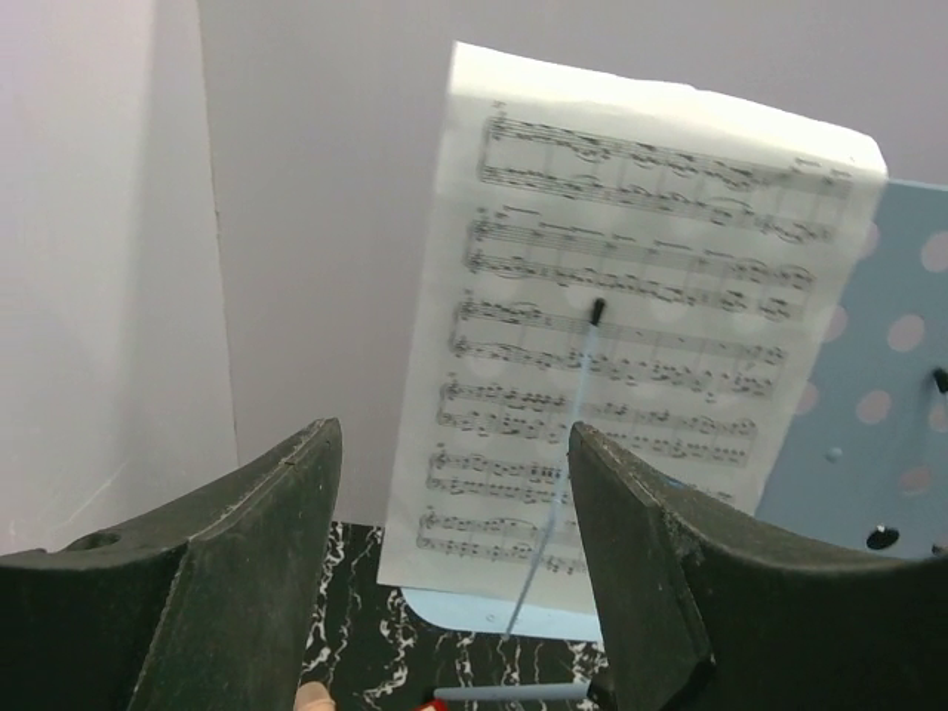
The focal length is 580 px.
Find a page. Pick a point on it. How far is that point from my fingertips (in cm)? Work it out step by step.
Where the fingertips would meet: pixel (455, 431), depth ≈ 14.9 cm
Page: pixel (699, 211), depth ≈ 26.6 cm
Ahead = object depth - fingertip depth = 26.6 - 14.9 = 11.7 cm
Right of the fingertips ≈ 11.1 cm
Down from the fingertips ≈ -8.7 cm
Distance = √(ahead² + right² + down²) = √(11.7² + 11.1² + (-8.7)²) = 18.3 cm
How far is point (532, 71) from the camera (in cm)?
25.0
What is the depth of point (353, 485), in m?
0.94
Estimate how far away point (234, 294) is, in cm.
77.2
